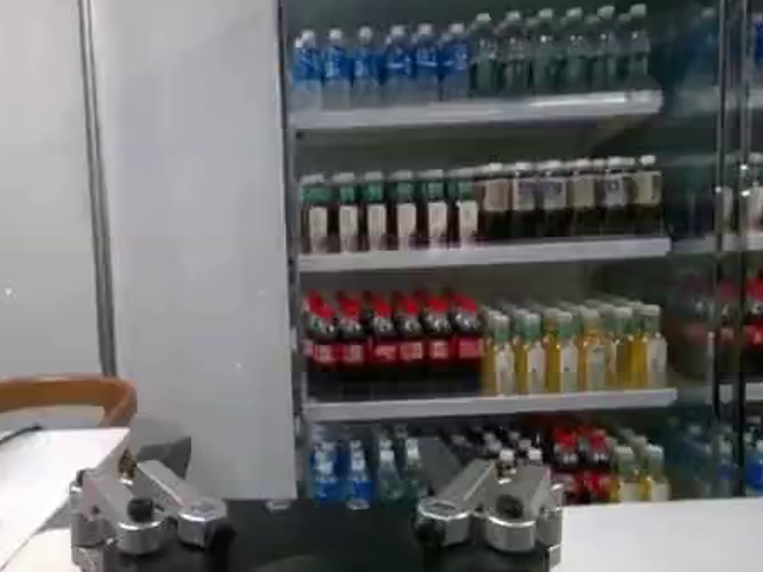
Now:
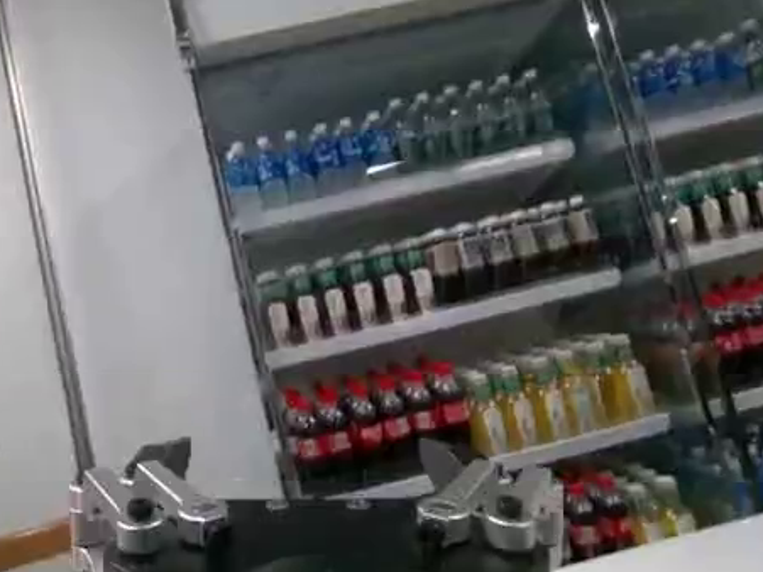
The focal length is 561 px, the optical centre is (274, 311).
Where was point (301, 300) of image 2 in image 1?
[343, 209]
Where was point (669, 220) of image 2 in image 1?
[739, 199]
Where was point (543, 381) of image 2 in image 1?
[563, 335]
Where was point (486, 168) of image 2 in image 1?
[562, 107]
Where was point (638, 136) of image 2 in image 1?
[736, 101]
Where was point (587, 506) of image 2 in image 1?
[573, 458]
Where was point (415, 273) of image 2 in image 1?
[462, 204]
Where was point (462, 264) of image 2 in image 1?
[512, 205]
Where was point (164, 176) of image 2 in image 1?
[225, 55]
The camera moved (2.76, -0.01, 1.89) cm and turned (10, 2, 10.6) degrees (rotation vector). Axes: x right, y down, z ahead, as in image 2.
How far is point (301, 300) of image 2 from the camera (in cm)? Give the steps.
In image 1: (343, 209)
Lens distortion: small
Corrected for the turn = (343, 209) rotated by (-10, -2, -10.6) degrees = (312, 299)
Disparity in x = 312 - 301 = 11 px
Pixels from centre = 312 - 274 = 38 px
Depth = (focal length * move right - pixels from centre * move ahead) / disparity = (561 * 2.76 - 38 * 1.89) / 11 = (1548.36 - 71.82) / 11 = 1476.54 / 11 = 134.2 cm
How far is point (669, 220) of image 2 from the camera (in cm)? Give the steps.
In image 1: (739, 199)
Lens distortion: small
Corrected for the turn = (739, 199) rotated by (-10, -2, -10.6) degrees = (676, 223)
Disparity in x = 676 - 669 = 7 px, too small to triangulate
Depth ≈ 125.5 cm
